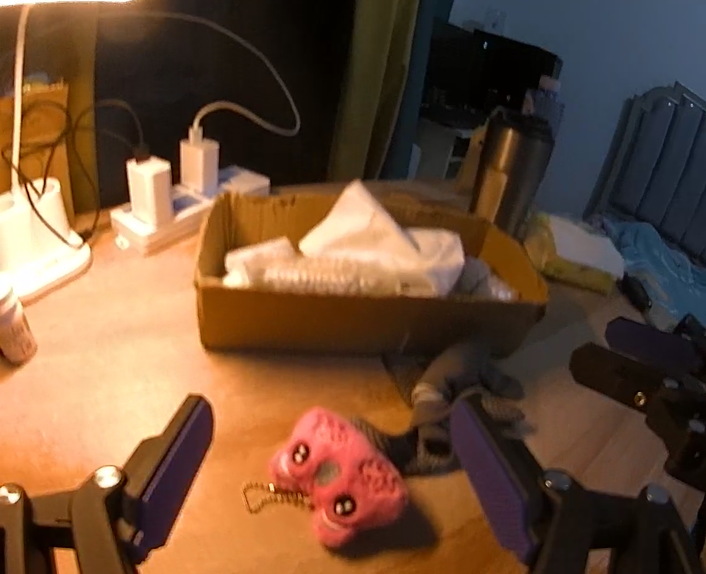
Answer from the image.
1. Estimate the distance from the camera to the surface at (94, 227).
13.0 inches
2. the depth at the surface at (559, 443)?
9.4 inches
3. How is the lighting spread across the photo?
Warm, bright light falls on the left side, while the right side is dim and bluish.
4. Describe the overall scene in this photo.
A wooden desk holds an open cardboard box with white tissue and plastic wrapping inside, with a pink plush keychain and a grey glove in front of it. Behind the box are a white power strip with chargers and a metallic tumbler, and a bed is partly visible in the room beyond. Dark gripper fingers with purple pads reach in from the bottom of the view.
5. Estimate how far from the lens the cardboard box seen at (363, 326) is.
9.9 inches
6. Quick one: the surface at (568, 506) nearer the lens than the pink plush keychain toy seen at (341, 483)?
yep
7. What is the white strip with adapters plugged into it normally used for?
Supplying power to several devices
